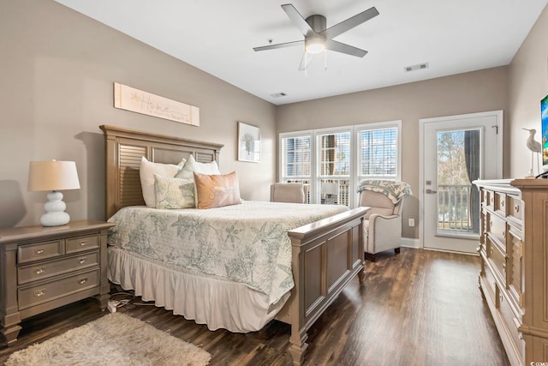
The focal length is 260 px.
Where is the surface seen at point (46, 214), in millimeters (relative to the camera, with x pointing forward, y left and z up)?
(2061, 1783, -249)

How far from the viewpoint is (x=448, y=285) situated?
8.96 ft

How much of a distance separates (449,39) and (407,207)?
2479mm

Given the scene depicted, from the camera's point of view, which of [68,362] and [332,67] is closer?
[68,362]

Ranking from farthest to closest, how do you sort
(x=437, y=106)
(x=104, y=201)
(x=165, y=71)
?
1. (x=437, y=106)
2. (x=165, y=71)
3. (x=104, y=201)

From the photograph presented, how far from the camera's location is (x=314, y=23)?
8.34 feet

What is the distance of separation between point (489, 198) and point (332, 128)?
3.18 meters

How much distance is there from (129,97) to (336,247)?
2.71m

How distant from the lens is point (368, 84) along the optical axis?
4.41 m

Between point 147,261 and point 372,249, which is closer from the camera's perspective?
point 147,261

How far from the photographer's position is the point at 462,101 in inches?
155

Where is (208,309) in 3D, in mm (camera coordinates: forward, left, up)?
(1880, 469, -907)

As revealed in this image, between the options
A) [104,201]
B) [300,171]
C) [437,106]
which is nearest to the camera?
[104,201]

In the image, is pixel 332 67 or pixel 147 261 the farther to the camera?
pixel 332 67

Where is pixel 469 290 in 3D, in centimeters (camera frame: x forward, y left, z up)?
(261, -194, -106)

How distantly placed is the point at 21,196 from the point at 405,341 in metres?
3.17

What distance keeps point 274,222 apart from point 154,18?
2.41m

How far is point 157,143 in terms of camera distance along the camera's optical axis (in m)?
3.08

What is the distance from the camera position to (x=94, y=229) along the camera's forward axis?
217 centimetres

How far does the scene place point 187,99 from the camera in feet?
12.0

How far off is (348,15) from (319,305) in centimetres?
260

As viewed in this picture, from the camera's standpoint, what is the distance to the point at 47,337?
1843 mm

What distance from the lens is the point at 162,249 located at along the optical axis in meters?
2.17
